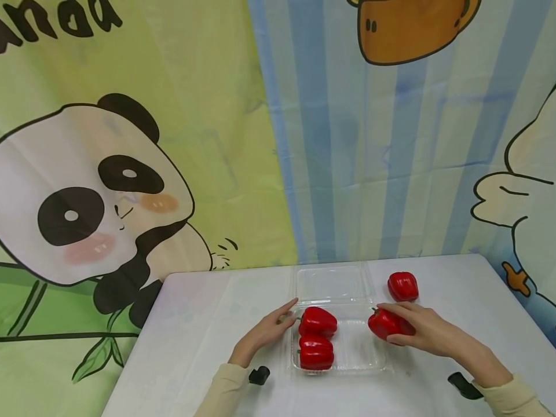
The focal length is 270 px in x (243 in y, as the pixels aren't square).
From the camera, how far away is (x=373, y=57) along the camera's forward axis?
0.47 meters

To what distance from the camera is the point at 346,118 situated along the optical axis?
0.53 meters

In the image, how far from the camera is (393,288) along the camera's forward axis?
0.70m

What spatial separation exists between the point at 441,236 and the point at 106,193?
2.927 feet

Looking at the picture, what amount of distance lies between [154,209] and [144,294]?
281 millimetres

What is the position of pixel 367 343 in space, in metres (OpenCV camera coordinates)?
(0.216, 0.358, 0.642)

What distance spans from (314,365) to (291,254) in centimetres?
33.6

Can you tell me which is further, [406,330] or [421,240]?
[421,240]

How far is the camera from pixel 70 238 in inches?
23.36

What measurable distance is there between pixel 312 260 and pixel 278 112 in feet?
1.67

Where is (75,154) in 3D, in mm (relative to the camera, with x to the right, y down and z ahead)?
(-401, -119, 554)

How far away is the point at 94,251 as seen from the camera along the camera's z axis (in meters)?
0.63

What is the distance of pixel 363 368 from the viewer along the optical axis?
60.3 cm

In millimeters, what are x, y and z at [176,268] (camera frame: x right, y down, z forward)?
(-336, 222, 912)

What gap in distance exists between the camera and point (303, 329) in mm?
648

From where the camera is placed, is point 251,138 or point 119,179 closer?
point 251,138

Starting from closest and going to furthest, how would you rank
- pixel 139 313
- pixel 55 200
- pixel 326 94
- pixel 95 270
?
pixel 326 94, pixel 55 200, pixel 95 270, pixel 139 313

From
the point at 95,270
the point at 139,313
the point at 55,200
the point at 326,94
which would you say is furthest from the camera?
the point at 139,313

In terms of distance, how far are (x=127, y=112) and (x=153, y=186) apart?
0.20m

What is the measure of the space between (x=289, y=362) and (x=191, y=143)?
0.59 metres

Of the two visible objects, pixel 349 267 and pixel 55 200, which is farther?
pixel 349 267

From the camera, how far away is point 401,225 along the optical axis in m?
0.74

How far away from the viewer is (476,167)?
63.1 cm
